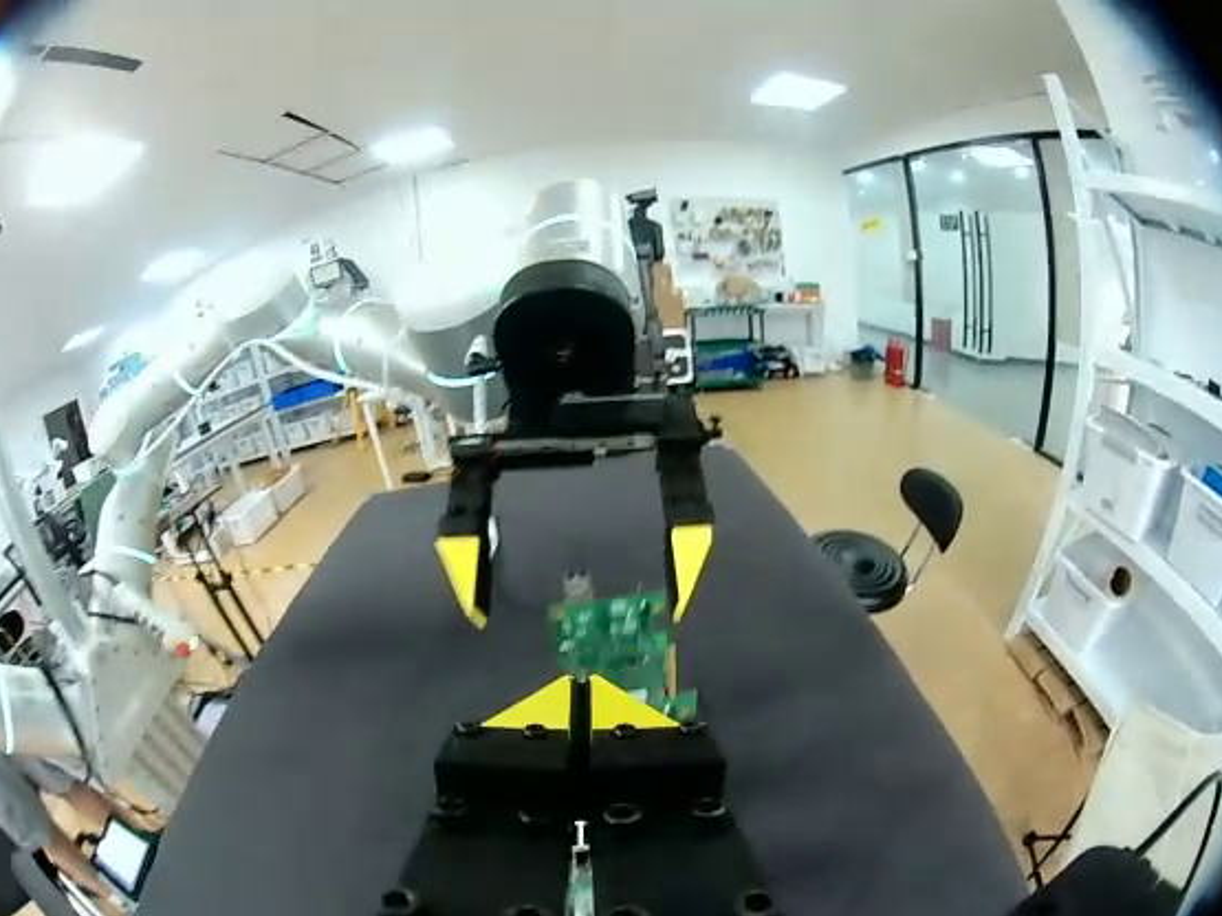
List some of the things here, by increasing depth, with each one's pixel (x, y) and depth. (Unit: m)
green circuit board: [626, 639]; 0.265 m
black stool: [875, 571]; 1.016 m
white storage bin: [254, 514]; 2.502 m
white storage bin: [287, 489]; 2.860 m
red fire extinguisher: [895, 351]; 3.346 m
blue storage bin: [309, 390]; 3.673 m

